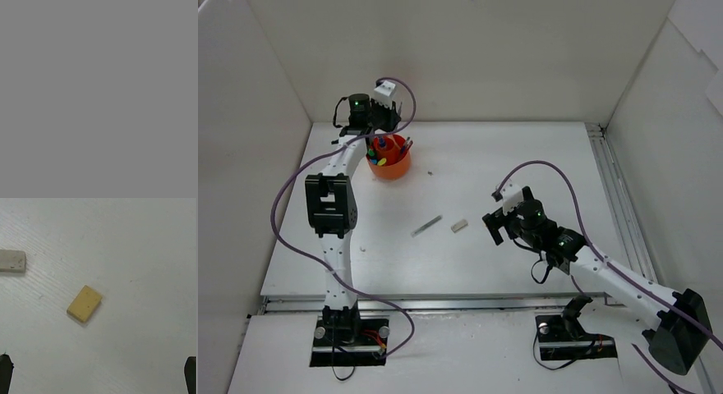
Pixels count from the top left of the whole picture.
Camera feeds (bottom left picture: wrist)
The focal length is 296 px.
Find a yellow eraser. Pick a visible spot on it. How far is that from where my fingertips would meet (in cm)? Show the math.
Where the fingertips would meet: at (96, 362), depth: about 14.9 cm
Yellow eraser: at (84, 303), depth: about 29.2 cm
Ahead = object depth - fingertip depth = 29.2 - 14.9 = 14.3 cm
Right of the fingertips: about -1.1 cm
Down from the fingertips: about -3.8 cm
Distance = sqrt(ahead^2 + right^2 + down^2) = sqrt(14.3^2 + (-1.1)^2 + (-3.8)^2) = 14.8 cm
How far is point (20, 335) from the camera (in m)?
0.287
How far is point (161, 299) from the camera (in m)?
0.320
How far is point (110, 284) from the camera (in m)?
0.313
